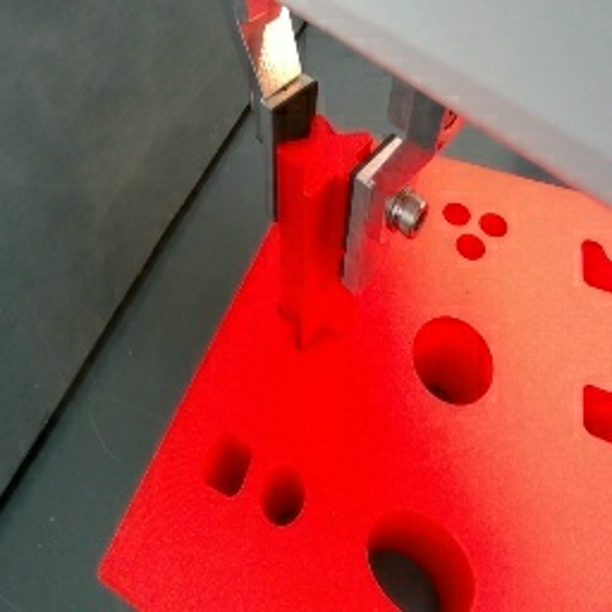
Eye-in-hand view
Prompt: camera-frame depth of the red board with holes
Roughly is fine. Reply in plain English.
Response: Looking through the camera, the red board with holes is about 0.15 metres away.

